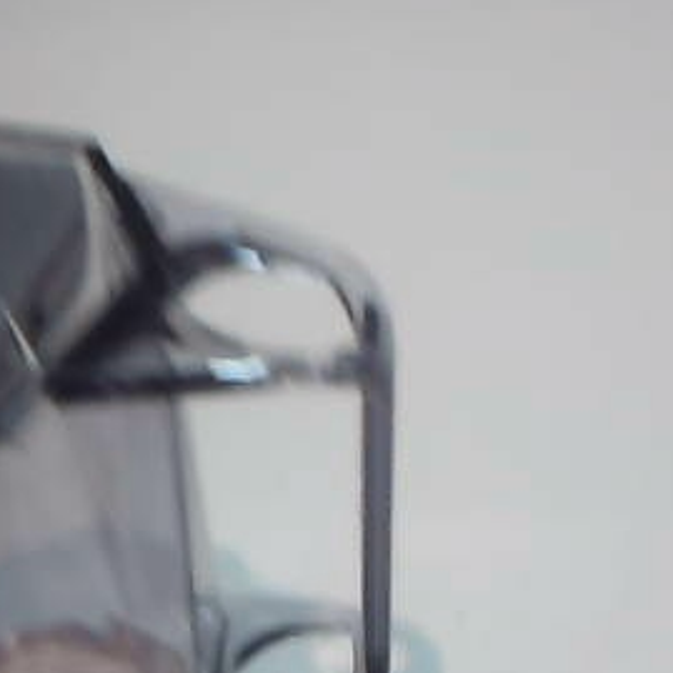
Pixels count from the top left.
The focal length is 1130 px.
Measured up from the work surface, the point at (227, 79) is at 0 cm.
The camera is 18 cm above the work surface.
